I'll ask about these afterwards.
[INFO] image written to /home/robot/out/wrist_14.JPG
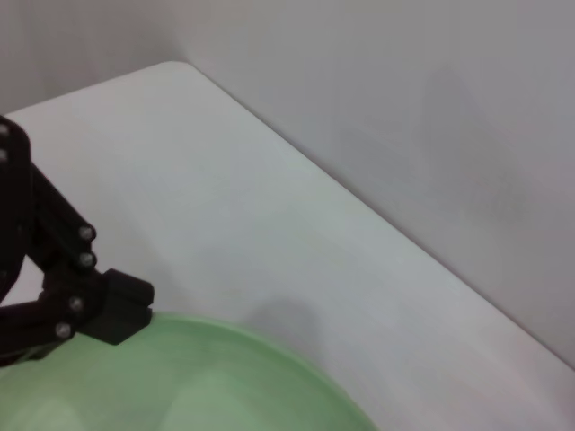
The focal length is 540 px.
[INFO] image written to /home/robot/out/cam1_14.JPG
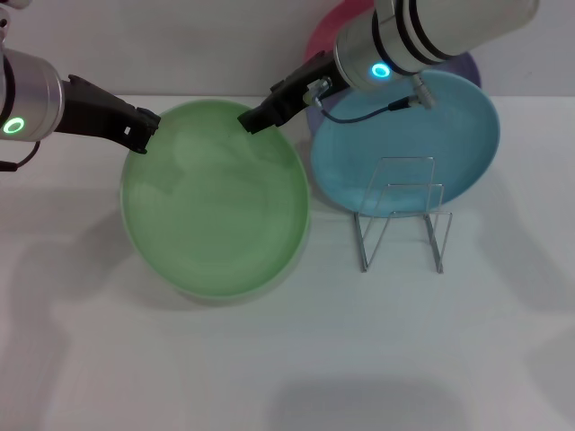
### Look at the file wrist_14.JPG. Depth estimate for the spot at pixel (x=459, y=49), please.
~36.6 cm

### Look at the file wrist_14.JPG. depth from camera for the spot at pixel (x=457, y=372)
~39.6 cm

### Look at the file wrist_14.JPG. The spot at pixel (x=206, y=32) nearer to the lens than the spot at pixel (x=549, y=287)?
no

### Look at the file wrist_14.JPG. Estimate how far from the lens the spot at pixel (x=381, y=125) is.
~45.7 cm

